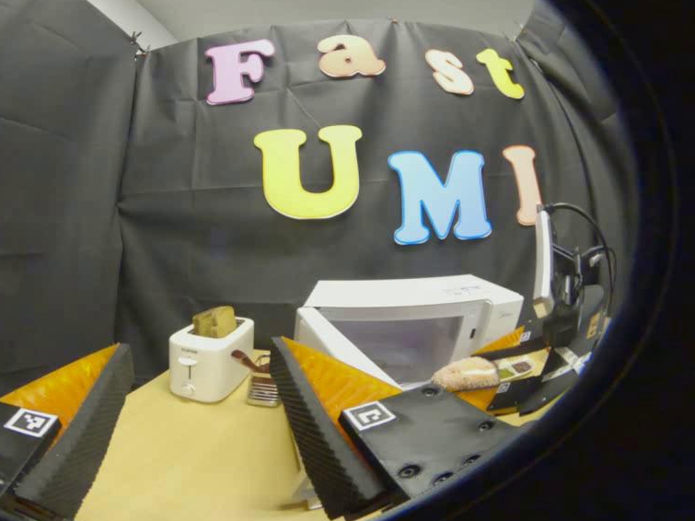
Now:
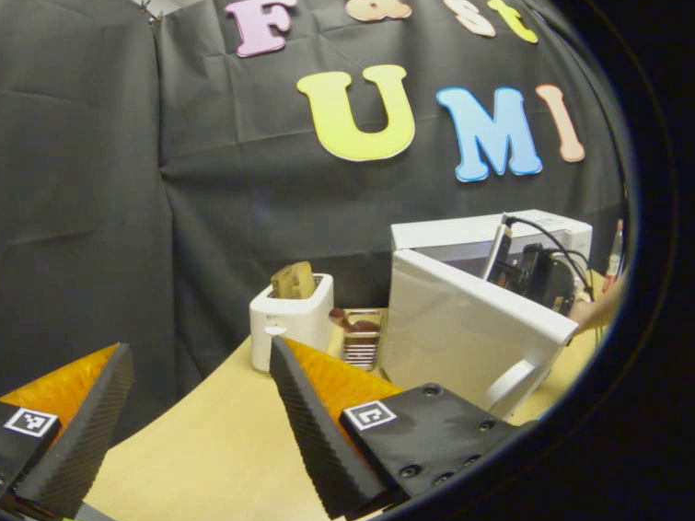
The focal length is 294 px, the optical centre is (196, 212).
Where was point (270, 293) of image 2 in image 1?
[191, 330]
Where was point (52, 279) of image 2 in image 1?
[5, 292]
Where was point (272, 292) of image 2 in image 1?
[193, 329]
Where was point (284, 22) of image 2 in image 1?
[257, 73]
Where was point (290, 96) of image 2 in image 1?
[246, 149]
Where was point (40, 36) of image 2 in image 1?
[28, 64]
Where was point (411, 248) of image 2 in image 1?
[317, 306]
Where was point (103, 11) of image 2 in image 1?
[93, 43]
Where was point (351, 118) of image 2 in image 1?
[298, 177]
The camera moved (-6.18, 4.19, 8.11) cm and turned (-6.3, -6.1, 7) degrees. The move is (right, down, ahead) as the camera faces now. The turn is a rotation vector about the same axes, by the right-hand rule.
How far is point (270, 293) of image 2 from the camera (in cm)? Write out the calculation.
Same point in image 1: (191, 330)
Lens distortion: too large to triangulate
Depth ≈ 55.8 cm
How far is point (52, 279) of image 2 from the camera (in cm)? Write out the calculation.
Same point in image 1: (5, 292)
Lens distortion: too large to triangulate
Depth ≈ 63.2 cm
